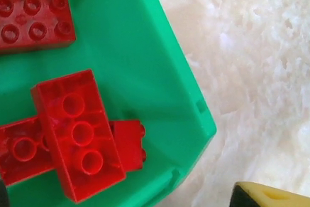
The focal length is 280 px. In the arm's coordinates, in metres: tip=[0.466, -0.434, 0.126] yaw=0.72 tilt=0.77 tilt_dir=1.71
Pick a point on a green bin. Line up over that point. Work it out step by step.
Green bin: pixel (177, 82)
Where the gripper would land: (64, 174)
Gap right in the picture ≈ 0.049 m
Gap up in the picture ≈ 0.046 m
Picture right, in the arm's axes = (cos(yaw), sin(yaw)) = (cos(0.72), sin(0.72)) = (0.752, 0.659)
Picture up, in the arm's axes = (-sin(yaw), cos(yaw)) = (-0.659, 0.752)
Move = gap right × picture right + gap up × picture up = 0.049 × (0.752, 0.659) + 0.046 × (-0.659, 0.752) = (0.007, 0.067) m
Goal = tip + move = (0.466, -0.434) + (0.007, 0.067) = (0.473, -0.367) m
Distance to move = √(0.007² + 0.067²) = 0.067 m
Already lined up (within 0.02 m)? 0.067 ≥ 0.02, so no
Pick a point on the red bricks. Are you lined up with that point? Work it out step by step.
Red bricks: pixel (79, 136)
Where the gripper would land: (64, 174)
Gap right in the picture ≈ 0.007 m
Gap up in the picture ≈ 0.019 m
Picture right, in the arm's axes = (cos(yaw), sin(yaw)) = (cos(0.72), sin(0.72)) = (0.752, 0.659)
Picture up, in the arm's axes = (-sin(yaw), cos(yaw)) = (-0.659, 0.752)
Move = gap right × picture right + gap up × picture up = 0.007 × (0.752, 0.659) + 0.019 × (-0.659, 0.752) = (-0.007, 0.019) m
Goal = tip + move = (0.466, -0.434) + (-0.007, 0.019) = (0.459, -0.415) m
Distance to move = √((-0.007)² + 0.019²) = 0.02025 m
Lined up (within 0.02 m)? 0.02025 ≥ 0.02, so no
